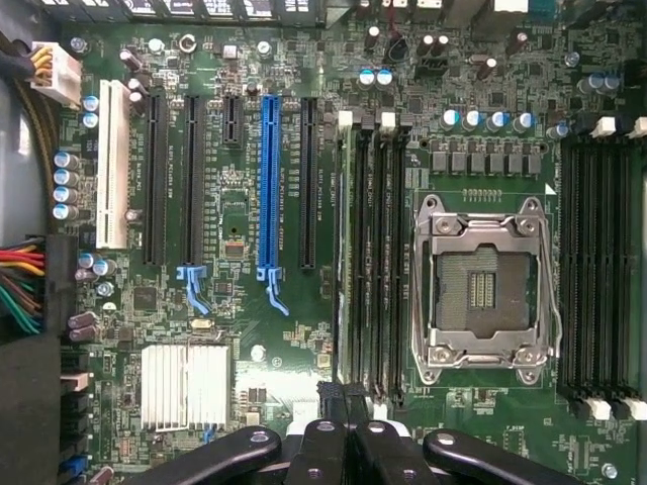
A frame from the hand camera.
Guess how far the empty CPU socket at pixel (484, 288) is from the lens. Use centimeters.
About 21.7 centimeters
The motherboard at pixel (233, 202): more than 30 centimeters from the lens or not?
No
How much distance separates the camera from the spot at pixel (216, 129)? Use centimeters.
About 21.7 centimeters
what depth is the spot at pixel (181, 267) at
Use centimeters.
About 20.0 centimeters
